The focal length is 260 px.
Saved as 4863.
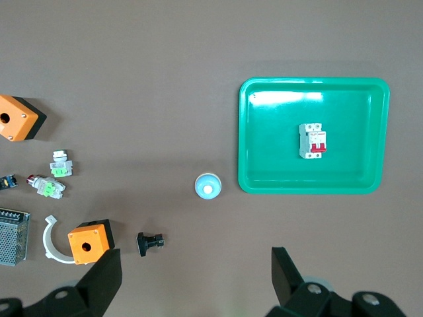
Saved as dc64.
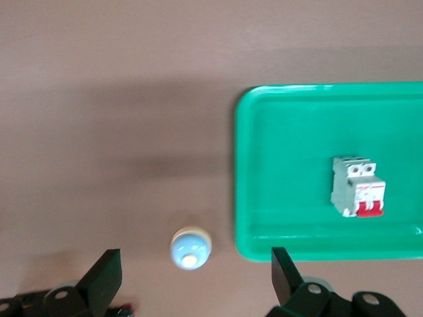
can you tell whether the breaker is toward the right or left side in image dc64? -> right
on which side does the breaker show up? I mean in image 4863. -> right
